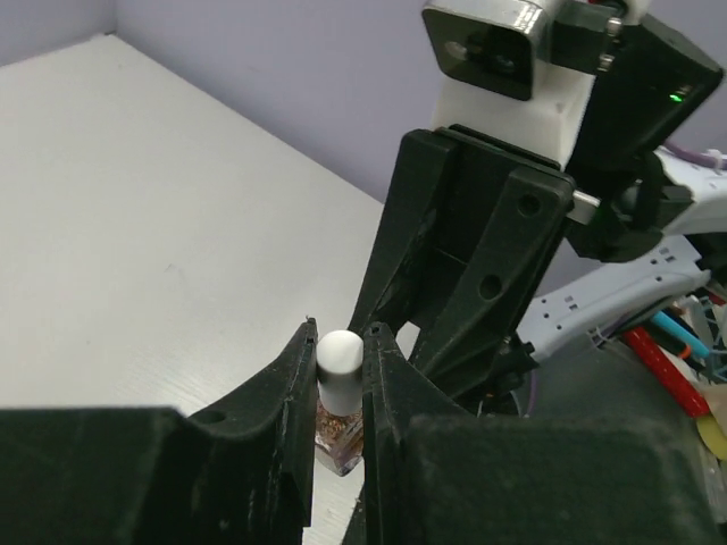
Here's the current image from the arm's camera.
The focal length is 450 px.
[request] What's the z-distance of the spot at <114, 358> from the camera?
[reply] About 0.46 m.
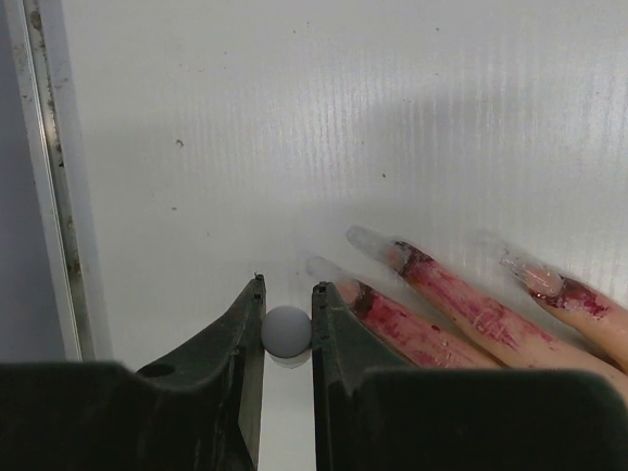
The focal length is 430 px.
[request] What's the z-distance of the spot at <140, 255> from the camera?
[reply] About 0.20 m.
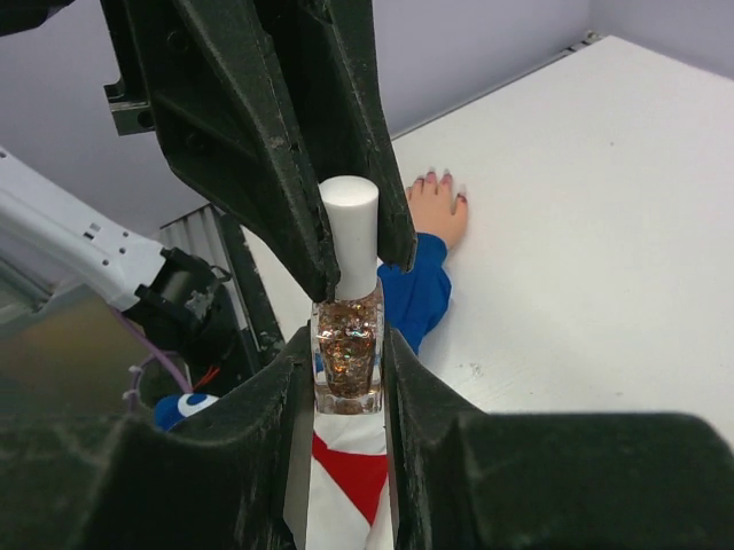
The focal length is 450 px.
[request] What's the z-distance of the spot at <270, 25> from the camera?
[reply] About 0.11 m.
